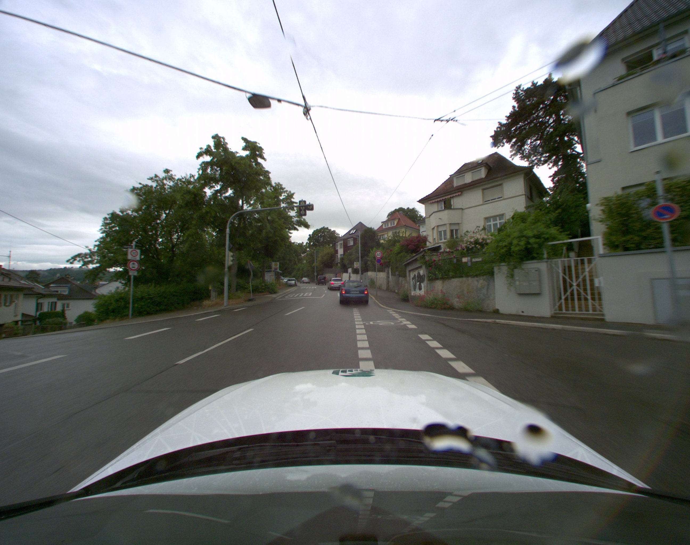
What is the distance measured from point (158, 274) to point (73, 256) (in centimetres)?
467

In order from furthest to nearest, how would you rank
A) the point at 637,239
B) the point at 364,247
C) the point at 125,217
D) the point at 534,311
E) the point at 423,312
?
the point at 364,247 > the point at 125,217 > the point at 423,312 > the point at 534,311 > the point at 637,239

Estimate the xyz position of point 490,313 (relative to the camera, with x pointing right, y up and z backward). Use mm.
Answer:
(5445, -1608, -9979)

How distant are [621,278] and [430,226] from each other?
75.6 ft

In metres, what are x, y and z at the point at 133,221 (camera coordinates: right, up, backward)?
(-14.50, 3.31, -17.29)

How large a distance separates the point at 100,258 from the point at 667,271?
26161 mm

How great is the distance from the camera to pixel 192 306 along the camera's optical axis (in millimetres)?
18394

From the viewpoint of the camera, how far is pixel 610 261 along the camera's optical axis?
25.6 feet

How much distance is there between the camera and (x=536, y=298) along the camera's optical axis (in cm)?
909

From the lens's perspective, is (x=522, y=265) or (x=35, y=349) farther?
(x=522, y=265)

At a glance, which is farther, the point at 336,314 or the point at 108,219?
the point at 108,219

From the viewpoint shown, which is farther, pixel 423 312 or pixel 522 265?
pixel 423 312

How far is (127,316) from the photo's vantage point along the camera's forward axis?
1415cm

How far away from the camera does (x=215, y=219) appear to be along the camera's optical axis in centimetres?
1970

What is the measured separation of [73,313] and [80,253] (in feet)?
147

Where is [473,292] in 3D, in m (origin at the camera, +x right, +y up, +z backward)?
(5.26, -0.89, -10.99)

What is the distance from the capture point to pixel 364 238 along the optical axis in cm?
4036

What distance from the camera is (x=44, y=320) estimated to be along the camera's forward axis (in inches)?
1294

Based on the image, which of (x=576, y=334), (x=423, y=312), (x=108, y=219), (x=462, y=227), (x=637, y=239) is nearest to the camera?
(x=576, y=334)

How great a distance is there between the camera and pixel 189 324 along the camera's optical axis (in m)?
9.35

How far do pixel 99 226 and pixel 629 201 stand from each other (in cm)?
2701

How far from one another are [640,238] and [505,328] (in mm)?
4926

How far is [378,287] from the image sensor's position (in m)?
29.9
